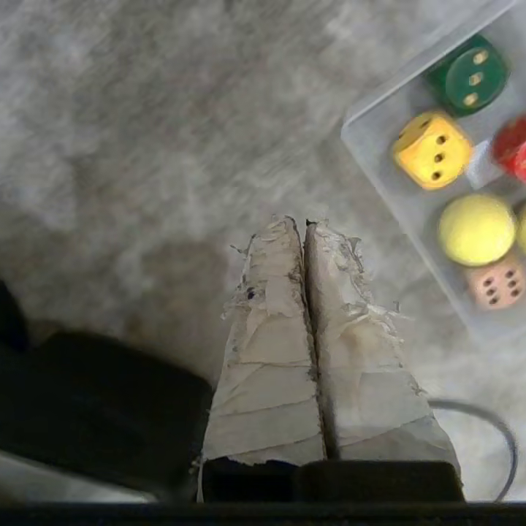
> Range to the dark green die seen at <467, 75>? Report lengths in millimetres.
About 355 millimetres.
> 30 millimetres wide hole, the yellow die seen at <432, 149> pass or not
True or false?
false
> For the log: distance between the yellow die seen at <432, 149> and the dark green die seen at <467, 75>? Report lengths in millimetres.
59 millimetres
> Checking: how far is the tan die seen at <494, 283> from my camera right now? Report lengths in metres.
The camera is 0.438 metres from the tan die seen at <494, 283>.
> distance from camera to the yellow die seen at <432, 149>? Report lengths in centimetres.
Approximately 37.8 centimetres.
